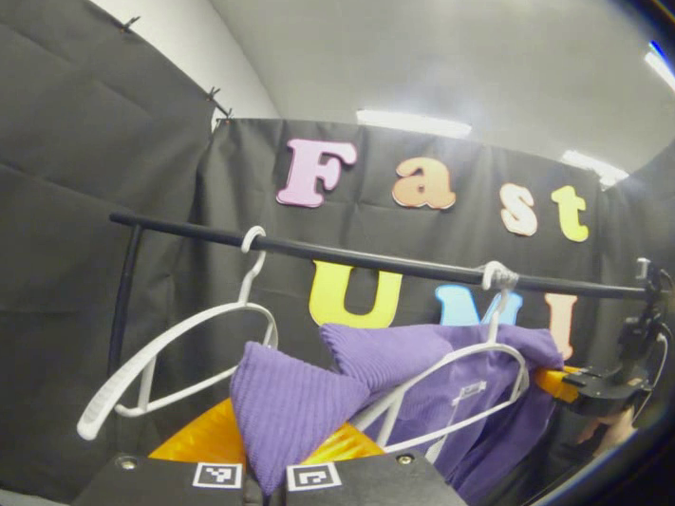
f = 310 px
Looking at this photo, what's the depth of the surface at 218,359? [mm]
It's roughly 830 millimetres from the lens.
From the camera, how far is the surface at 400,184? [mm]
About 1151 millimetres from the camera.
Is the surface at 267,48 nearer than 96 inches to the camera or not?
Yes
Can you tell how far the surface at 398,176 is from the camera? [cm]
The depth is 116.1 centimetres.
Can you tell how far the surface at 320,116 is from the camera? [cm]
The surface at 320,116 sits about 253.8 centimetres away.
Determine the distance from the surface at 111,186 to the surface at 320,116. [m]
I get 2.240 metres.
